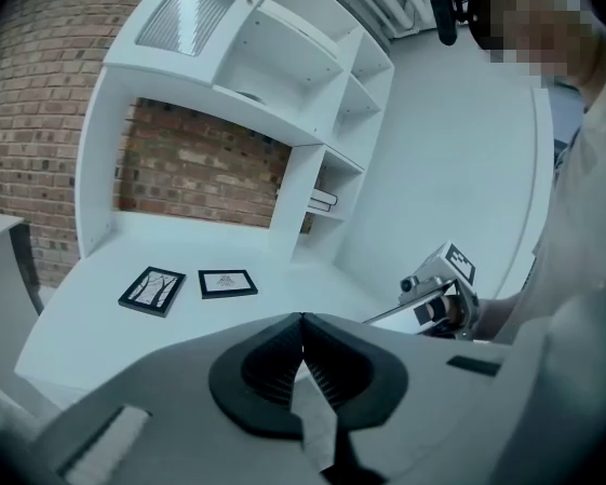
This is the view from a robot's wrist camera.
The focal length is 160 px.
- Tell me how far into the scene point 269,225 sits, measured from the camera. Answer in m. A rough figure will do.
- Roughly 0.91 metres.
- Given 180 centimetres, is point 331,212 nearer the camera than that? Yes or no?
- Yes.
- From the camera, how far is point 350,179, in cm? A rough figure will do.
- Roughly 77 centimetres.
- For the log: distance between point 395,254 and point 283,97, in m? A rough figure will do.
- Roughly 0.87 metres.
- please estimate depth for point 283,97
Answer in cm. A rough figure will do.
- Roughly 58 centimetres.
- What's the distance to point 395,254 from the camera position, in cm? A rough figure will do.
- Roughly 68 centimetres.
